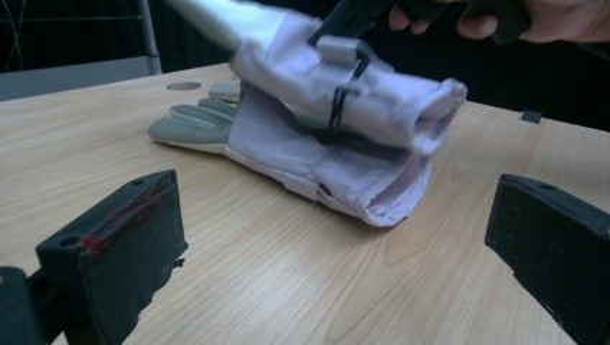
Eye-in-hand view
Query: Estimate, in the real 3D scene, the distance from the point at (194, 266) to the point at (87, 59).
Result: Roughly 1425 millimeters.
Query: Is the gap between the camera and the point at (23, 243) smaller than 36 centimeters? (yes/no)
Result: yes
